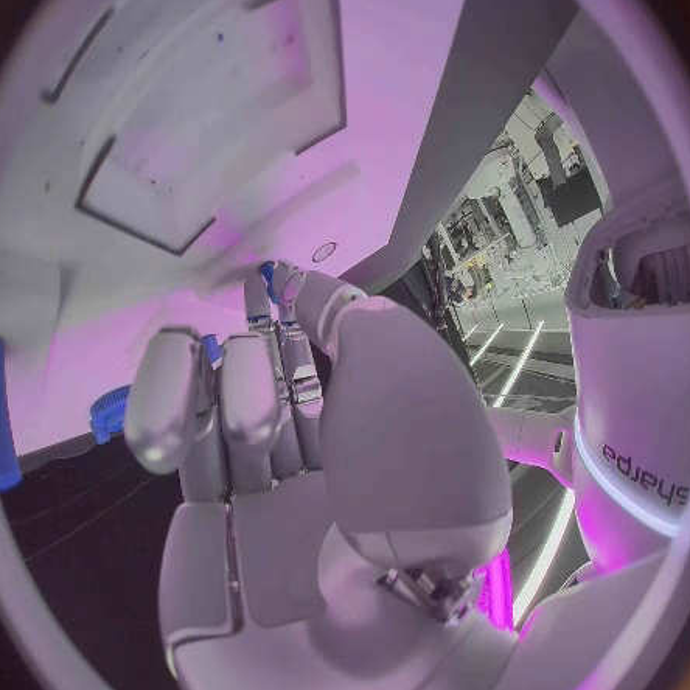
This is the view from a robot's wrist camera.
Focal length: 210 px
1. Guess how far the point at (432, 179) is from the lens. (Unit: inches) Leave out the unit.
6.5
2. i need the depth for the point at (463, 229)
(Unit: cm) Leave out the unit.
270.8
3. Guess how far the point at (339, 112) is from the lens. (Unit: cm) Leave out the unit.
4.7
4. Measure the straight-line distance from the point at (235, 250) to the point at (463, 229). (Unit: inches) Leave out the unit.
137.2
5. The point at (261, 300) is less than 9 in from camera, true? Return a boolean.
True
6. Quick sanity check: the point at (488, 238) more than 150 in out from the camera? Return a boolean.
False
